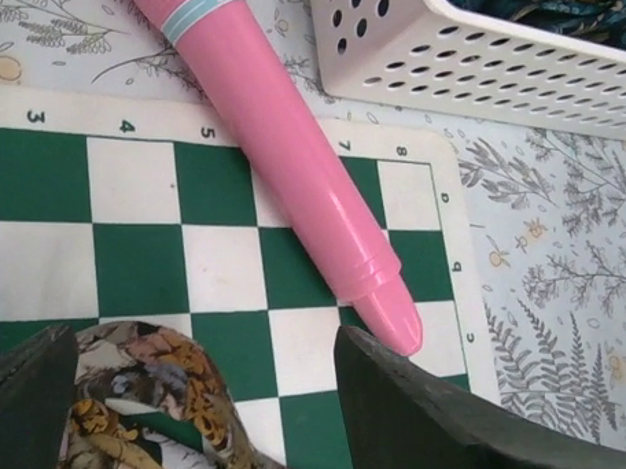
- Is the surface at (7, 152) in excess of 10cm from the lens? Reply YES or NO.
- YES
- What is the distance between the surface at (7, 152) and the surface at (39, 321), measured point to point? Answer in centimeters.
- They're about 6.5cm apart.
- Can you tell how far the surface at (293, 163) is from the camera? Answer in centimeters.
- I'd say 24.9cm.
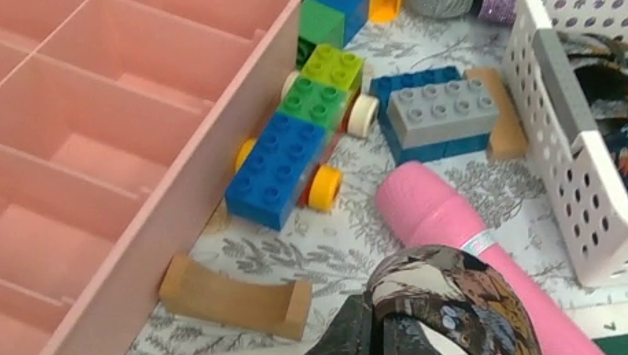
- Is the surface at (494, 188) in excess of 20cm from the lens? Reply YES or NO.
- YES
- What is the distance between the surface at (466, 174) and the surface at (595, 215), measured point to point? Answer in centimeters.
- They're about 9.7cm apart.
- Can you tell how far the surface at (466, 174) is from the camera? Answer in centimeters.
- I'd say 38.5cm.
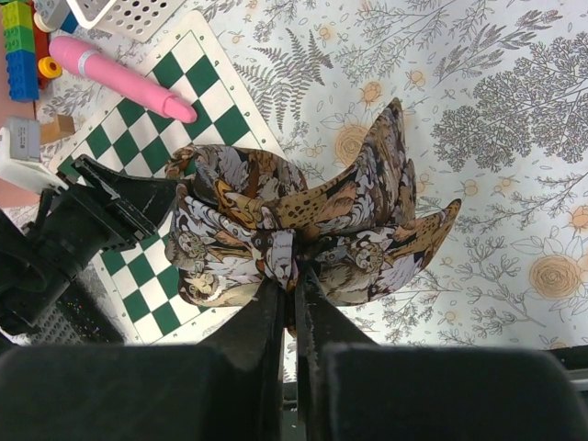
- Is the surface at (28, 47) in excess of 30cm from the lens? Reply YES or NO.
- YES
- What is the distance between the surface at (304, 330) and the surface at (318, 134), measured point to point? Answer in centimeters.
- They're about 36.1cm apart.
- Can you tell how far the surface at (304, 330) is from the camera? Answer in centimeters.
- I'd say 8.5cm.
